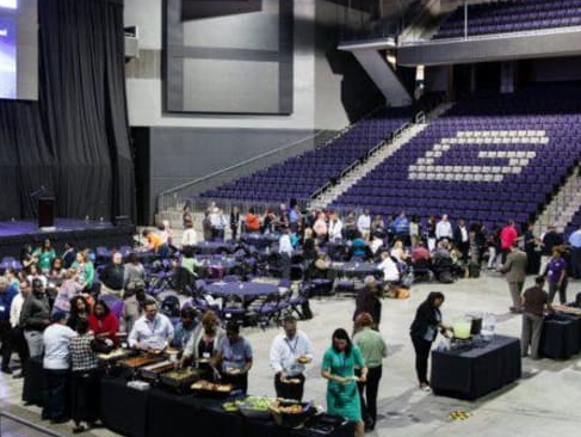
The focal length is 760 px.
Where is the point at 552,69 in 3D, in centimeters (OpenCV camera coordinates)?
(1108, -628, 3241)

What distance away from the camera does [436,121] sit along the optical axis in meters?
31.0

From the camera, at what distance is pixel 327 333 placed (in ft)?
42.6

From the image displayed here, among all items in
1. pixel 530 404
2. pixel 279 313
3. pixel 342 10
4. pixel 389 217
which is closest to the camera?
pixel 530 404

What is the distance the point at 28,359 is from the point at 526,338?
22.7 ft

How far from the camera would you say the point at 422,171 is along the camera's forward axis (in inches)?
1050

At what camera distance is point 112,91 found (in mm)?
27406

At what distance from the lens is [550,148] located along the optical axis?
25.4 metres

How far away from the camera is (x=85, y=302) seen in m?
9.31

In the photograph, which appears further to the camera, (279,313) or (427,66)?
(427,66)

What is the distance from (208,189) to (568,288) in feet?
50.9

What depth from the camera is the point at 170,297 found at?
42.1 feet

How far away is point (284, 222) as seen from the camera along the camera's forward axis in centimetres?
2243

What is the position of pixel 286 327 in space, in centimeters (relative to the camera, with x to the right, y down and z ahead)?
(-4, 108, 761)

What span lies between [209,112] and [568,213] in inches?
549

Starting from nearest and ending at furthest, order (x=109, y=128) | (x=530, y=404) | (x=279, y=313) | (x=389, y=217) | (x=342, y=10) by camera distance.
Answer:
(x=530, y=404) < (x=279, y=313) < (x=389, y=217) < (x=109, y=128) < (x=342, y=10)

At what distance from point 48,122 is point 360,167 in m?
11.5

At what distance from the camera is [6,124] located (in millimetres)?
24473

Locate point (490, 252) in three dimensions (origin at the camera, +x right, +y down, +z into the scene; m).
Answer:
(5.20, 0.88, 20.08)

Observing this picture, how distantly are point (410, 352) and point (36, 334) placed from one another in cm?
544

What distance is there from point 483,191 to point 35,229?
1325 cm

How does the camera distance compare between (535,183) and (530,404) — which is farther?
(535,183)
